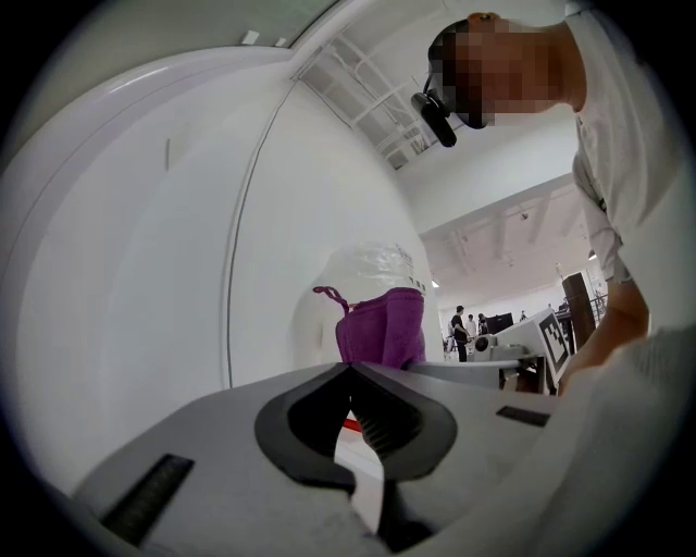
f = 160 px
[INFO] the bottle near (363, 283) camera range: 39.4 cm
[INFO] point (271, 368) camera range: 36.6 cm
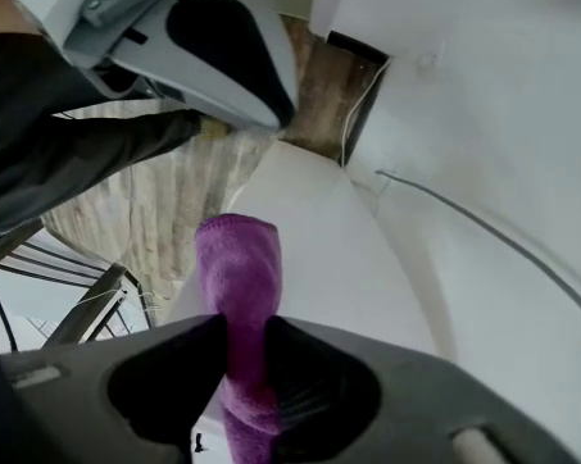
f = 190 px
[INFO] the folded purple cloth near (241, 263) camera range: 10.8 cm
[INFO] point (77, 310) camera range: 99.9 cm
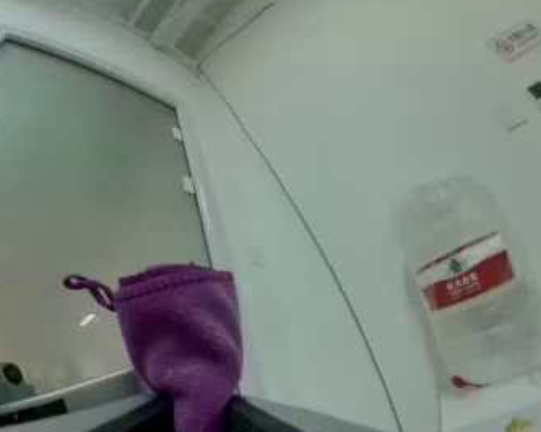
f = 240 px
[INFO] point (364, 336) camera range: 75.1 cm
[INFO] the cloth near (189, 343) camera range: 9.1 cm
